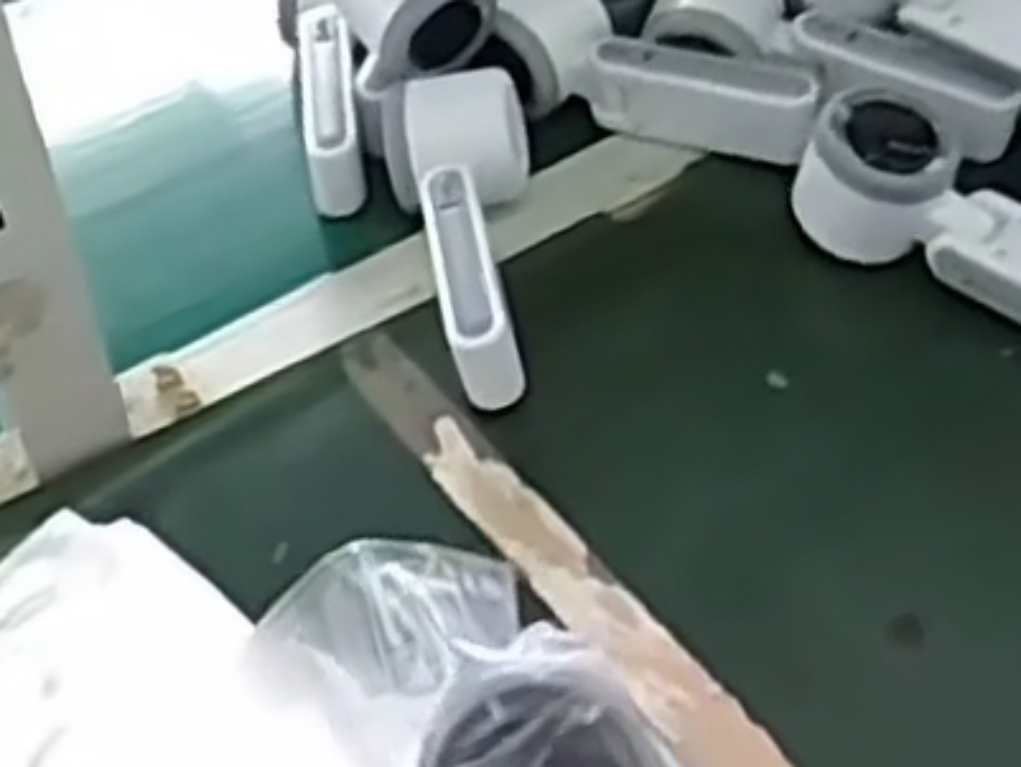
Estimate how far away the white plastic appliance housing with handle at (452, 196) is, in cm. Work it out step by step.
Edge pixels: (419, 77), (516, 405)
Real span ≈ 14.0 cm
Apparent span = √((516 − 419)² + (405 − 77)²) = 342 px
Focal length ≈ 1660 px
Distance = focal length × real span / apparent span = 1660 × 14.0 / 342 = 68.0 cm
